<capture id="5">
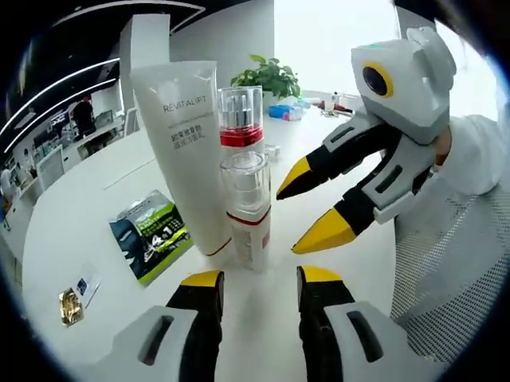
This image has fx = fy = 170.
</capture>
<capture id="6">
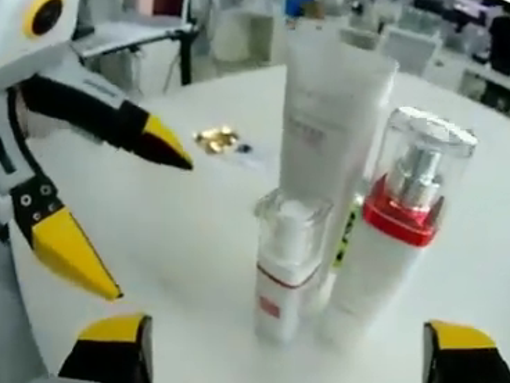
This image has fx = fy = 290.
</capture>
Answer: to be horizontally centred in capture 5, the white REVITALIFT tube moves right.
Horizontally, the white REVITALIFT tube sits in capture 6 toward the right.
